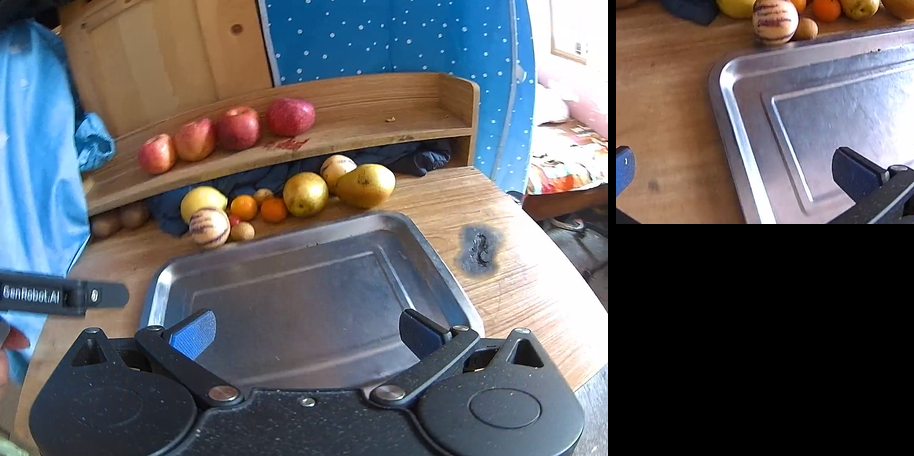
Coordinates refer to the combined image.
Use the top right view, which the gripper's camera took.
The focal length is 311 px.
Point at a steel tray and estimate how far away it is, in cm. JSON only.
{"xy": [856, 111], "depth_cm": 27.2}
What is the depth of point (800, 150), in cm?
24.7
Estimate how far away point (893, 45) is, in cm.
32.8
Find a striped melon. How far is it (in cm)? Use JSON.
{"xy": [775, 19], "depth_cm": 28.7}
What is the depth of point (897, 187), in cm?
7.7
